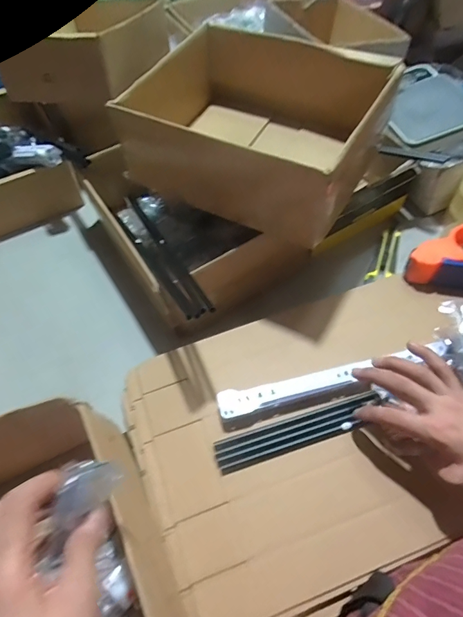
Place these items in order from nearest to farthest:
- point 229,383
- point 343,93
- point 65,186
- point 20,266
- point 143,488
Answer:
point 143,488
point 229,383
point 343,93
point 20,266
point 65,186

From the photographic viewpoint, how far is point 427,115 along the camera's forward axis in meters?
0.739

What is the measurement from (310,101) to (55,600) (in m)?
0.678

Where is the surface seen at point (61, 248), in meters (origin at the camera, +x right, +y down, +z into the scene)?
(-0.306, -0.108, 0.731)

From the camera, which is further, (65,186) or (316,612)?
(65,186)

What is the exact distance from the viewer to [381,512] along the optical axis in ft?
1.480

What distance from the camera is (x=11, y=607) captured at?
232 millimetres

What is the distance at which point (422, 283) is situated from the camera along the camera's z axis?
0.589 metres

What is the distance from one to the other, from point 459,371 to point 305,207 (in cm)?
26.8

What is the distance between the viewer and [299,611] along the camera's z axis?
0.409 m

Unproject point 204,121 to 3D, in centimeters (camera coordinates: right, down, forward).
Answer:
(-4.8, -32.9, 71.6)

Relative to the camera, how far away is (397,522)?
444mm

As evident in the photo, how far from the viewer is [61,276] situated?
707 mm

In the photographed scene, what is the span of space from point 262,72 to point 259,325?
405mm

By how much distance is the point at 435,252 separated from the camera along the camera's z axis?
1.877 feet

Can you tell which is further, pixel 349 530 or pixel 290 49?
pixel 290 49

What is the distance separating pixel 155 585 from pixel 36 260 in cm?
55.9

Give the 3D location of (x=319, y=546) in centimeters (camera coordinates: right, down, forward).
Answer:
(9.5, 25.6, 43.7)

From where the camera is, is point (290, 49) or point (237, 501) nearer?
point (237, 501)

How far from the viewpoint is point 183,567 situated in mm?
433

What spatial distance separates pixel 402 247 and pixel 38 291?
617 mm

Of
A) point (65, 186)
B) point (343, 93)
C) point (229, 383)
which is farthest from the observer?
point (65, 186)

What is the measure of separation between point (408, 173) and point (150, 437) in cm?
56.3
